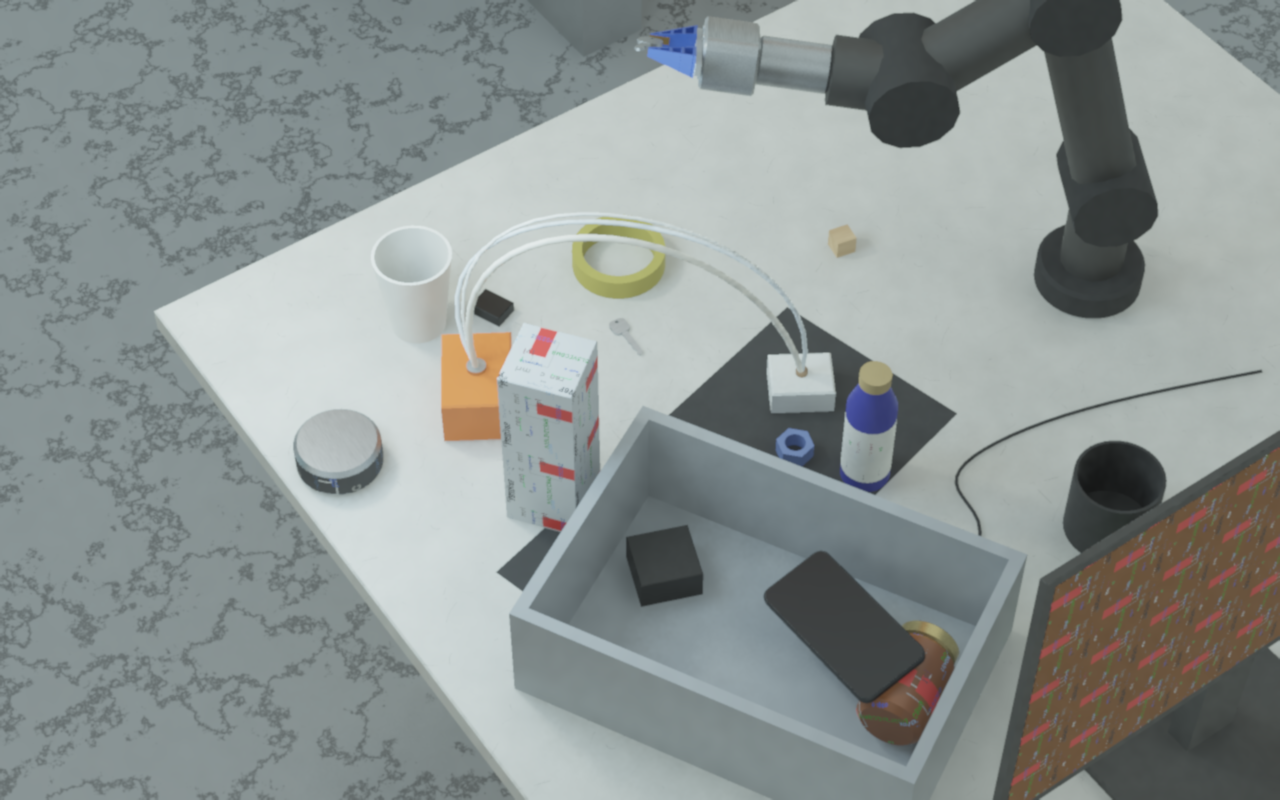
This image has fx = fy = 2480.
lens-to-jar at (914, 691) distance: 2.17 m
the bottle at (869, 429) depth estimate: 2.31 m
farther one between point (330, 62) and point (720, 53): point (330, 62)
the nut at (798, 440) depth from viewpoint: 2.42 m
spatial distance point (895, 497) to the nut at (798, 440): 0.11 m
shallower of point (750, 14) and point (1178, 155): point (1178, 155)
